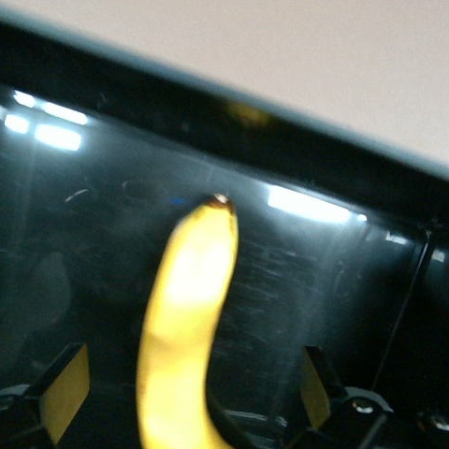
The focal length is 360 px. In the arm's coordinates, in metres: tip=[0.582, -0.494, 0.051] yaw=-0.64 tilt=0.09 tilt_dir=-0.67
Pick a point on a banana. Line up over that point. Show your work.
Banana: at (196, 267)
Where the gripper would land: (193, 351)
Offset right in the image ≈ 0.003 m
Offset up in the image ≈ 0.042 m
Image right, in the arm's axes = (cos(yaw), sin(yaw)) = (cos(-0.64), sin(-0.64)) = (0.802, -0.597)
Image up, in the arm's axes = (-sin(yaw), cos(yaw)) = (0.597, 0.802)
Move = offset right × image right + offset up × image up = 0.003 × (0.802, -0.597) + 0.042 × (0.597, 0.802) = (0.027, 0.032) m
Goal = tip + move = (0.582, -0.494) + (0.027, 0.032) = (0.609, -0.462) m
Distance to move = √(0.027² + 0.032²) = 0.042 m
Lined up to begin with (within 0.02 m)? 0.042 ≥ 0.02, so no
